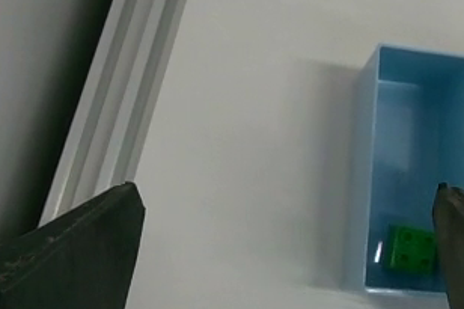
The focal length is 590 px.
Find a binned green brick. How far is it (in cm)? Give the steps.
Position in the image: (412, 247)
Edges: (409, 273), (415, 227)
Apparent size = √((415 - 409)² + (273 - 227)²) = 46 px
True size ≈ 3.3 cm
Distance = focal length × true size / apparent size = 590 × 3.3 / 46 = 42.3 cm
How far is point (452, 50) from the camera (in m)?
0.49
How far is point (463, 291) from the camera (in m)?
0.12
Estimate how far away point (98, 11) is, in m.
0.56
